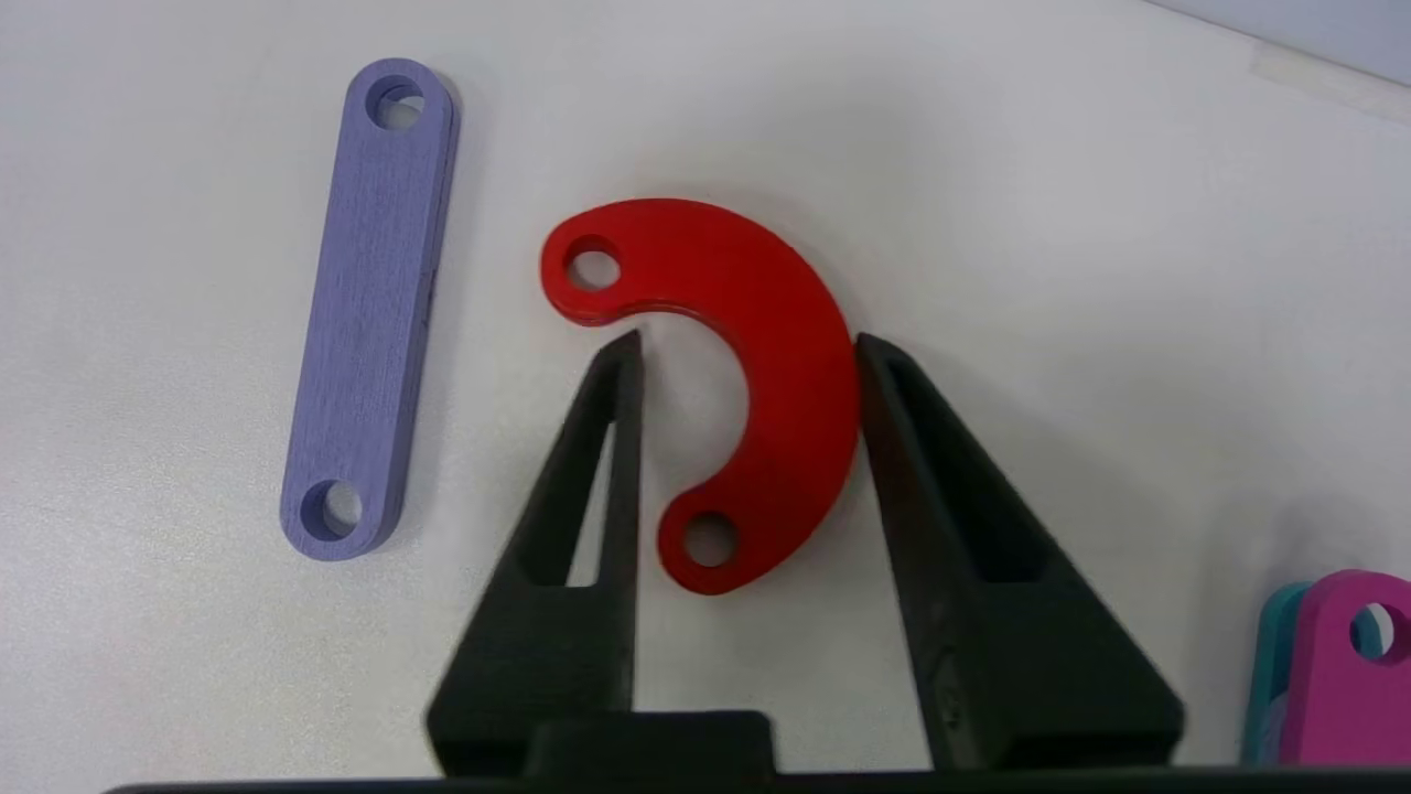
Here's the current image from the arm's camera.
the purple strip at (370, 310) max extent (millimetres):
88
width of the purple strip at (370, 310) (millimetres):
20
